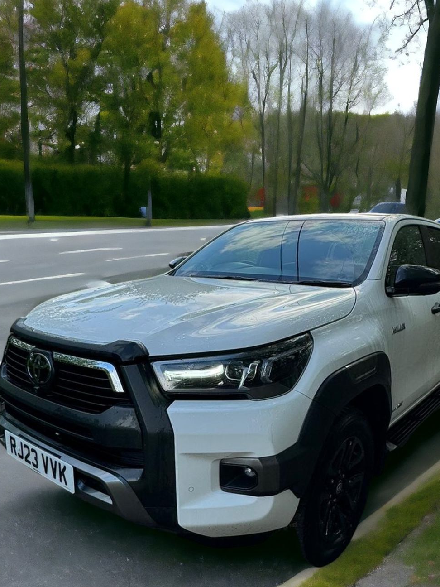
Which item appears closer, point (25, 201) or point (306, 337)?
point (306, 337)

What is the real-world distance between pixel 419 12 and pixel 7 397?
1434 cm

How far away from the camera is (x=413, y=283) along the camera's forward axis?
417cm

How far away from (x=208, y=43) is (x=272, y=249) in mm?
39114

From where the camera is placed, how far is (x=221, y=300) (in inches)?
151

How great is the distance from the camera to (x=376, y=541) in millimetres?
3851

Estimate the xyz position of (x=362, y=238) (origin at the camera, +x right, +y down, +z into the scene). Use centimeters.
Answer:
(90, -34, 464)

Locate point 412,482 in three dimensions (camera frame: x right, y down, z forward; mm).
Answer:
(1278, 1252, 4780)

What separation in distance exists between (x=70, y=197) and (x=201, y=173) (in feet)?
30.2

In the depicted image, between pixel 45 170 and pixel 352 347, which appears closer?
pixel 352 347

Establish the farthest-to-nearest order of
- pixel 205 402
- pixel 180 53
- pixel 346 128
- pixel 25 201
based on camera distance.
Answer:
1. pixel 346 128
2. pixel 180 53
3. pixel 25 201
4. pixel 205 402

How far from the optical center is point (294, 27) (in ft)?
163

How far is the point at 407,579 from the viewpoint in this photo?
134 inches

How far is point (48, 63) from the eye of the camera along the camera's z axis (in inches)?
1504

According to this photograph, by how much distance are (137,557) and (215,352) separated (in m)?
1.29

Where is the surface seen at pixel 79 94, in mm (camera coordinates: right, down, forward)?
(-7122, -10085, 38920)

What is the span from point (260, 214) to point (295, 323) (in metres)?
54.0

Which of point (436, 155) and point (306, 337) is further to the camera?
point (436, 155)

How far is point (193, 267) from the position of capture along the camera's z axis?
4970mm

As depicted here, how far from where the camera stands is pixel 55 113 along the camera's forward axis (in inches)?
1533

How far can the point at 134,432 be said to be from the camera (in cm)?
317

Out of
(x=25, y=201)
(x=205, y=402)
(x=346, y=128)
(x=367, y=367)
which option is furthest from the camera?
(x=346, y=128)

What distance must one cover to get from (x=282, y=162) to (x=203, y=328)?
54.6 metres
